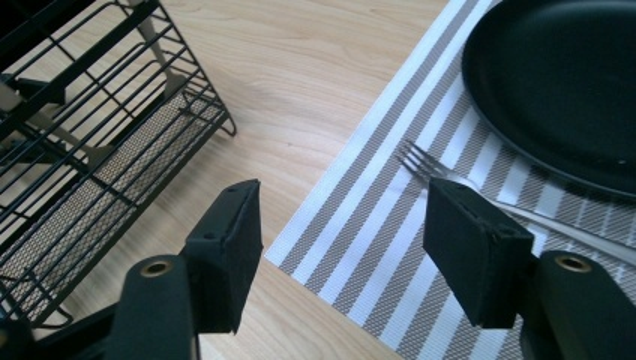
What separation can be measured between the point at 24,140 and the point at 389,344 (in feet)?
1.17

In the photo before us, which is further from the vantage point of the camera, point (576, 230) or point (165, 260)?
point (576, 230)

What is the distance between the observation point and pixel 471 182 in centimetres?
22.5

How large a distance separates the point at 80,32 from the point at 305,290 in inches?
19.38

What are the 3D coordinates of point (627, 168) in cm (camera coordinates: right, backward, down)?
(19.1, -19.9, -0.7)

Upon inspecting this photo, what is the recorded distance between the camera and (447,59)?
0.941 feet

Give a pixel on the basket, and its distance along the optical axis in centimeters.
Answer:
(90, 135), 20.6 centimeters

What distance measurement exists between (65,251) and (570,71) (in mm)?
412

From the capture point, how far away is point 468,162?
234mm

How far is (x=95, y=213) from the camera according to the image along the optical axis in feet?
0.92

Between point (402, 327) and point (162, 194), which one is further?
point (162, 194)

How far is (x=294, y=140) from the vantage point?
278 mm

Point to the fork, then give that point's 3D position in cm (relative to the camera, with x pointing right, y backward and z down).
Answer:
(434, 170), at (8.5, -23.6, -0.7)

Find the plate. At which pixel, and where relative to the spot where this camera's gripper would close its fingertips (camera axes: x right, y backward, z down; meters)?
(555, 83), offset (0.169, -0.129, -0.079)

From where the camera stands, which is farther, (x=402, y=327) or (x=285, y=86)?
(x=285, y=86)

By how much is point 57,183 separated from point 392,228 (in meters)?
0.31

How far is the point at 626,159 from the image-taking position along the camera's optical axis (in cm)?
20.4

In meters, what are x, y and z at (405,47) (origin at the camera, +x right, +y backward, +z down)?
(0.083, -0.305, -0.124)

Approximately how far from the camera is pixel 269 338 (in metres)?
0.20

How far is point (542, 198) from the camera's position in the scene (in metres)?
0.21
